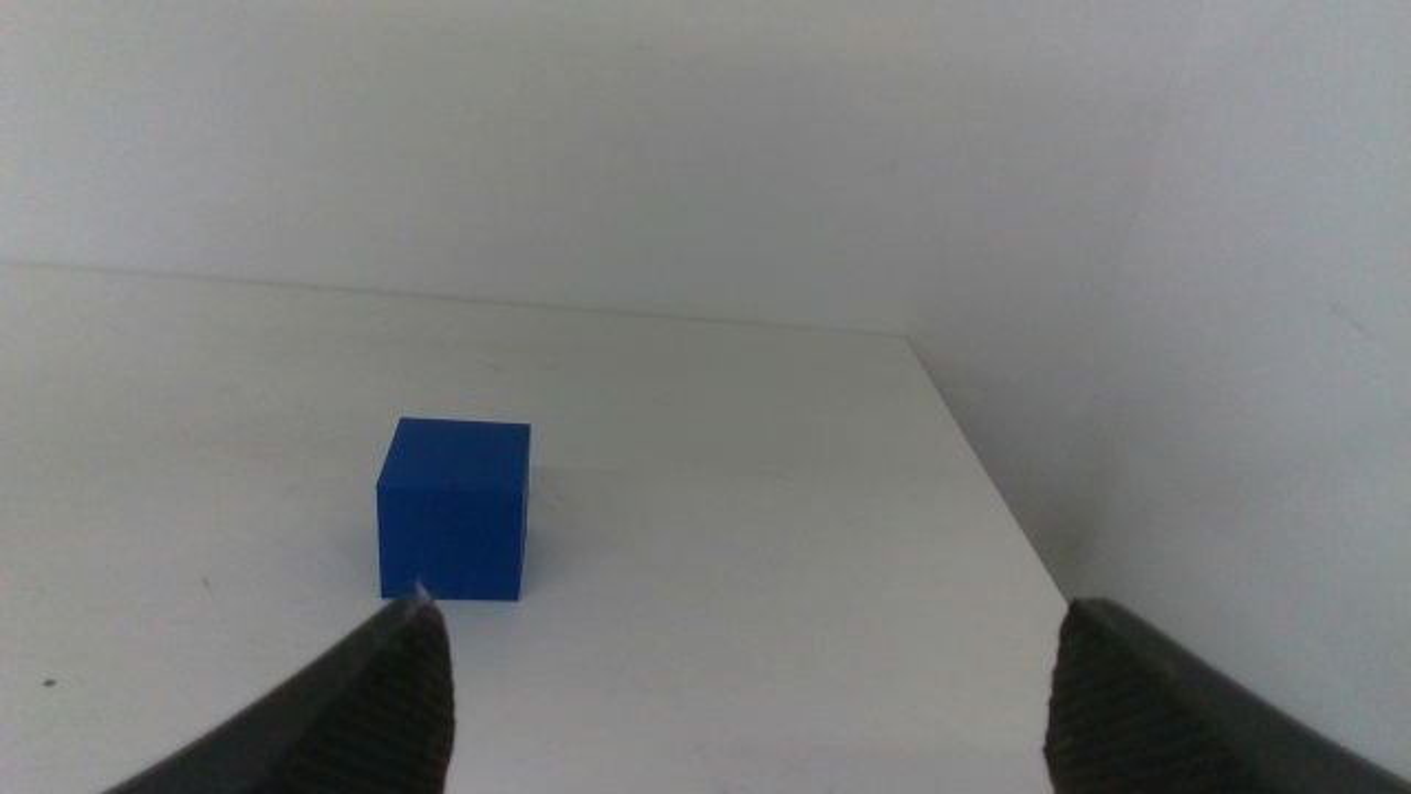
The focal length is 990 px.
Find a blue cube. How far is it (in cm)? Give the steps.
Location: (453, 484)
Endpoints: (448, 599), (455, 422)
Apparent size = sqrt((455 - 448)**2 + (599 - 422)**2) = 177 px
Actual size ~ 7.0 cm
Distance = focal length * actual size / apparent size = 990 * 7.0 / 177 = 39.2 cm
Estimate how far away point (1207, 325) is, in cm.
55.9
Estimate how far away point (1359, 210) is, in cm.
45.6
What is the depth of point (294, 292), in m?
0.633
